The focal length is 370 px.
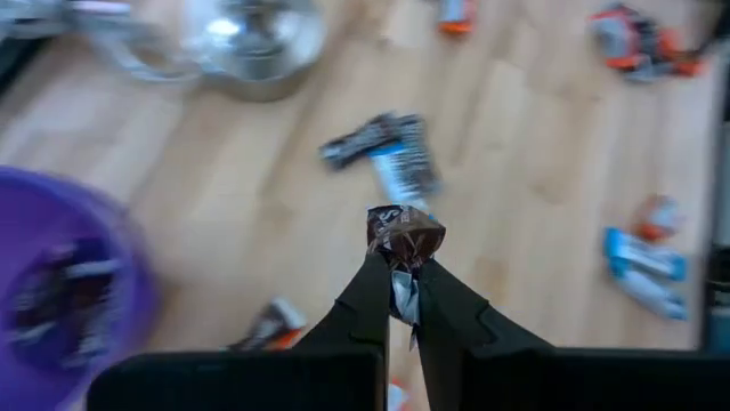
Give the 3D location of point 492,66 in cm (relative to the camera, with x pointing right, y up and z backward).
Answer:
(14.6, 16.8, -43.3)

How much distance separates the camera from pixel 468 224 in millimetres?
380

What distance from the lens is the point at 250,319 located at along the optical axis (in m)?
0.316

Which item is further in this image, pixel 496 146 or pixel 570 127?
pixel 570 127

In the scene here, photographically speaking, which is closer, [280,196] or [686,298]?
[280,196]

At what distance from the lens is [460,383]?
0.202ft

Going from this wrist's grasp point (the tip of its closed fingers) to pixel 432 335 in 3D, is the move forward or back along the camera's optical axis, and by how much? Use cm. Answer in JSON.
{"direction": "back", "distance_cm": 3.3}

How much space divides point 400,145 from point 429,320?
0.307 meters

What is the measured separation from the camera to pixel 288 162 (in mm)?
356

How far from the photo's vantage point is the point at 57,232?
0.931ft

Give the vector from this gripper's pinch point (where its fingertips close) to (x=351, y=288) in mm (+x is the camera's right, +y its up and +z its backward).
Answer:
(-14, 1, 25)

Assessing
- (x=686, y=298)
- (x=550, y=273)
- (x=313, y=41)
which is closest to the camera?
(x=313, y=41)

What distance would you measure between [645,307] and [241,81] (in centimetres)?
48.1

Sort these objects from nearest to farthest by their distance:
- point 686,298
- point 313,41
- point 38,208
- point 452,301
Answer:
point 452,301
point 38,208
point 313,41
point 686,298

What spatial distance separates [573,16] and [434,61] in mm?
222

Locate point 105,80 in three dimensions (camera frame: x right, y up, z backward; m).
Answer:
(-0.243, 0.119, -0.338)

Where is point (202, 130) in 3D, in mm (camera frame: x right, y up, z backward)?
(-156, 74, -346)

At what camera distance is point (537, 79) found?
444mm

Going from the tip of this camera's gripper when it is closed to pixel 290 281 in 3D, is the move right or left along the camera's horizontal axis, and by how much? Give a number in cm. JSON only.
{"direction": "left", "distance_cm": 8.0}

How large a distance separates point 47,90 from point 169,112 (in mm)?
103

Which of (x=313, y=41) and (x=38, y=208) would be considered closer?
(x=38, y=208)

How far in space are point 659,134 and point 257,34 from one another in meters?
0.494

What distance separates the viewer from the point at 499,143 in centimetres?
41.1

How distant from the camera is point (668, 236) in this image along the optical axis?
42.9 centimetres

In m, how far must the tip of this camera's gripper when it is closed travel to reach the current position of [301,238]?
0.243

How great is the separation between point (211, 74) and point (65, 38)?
0.140m

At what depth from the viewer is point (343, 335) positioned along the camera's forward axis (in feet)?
0.205
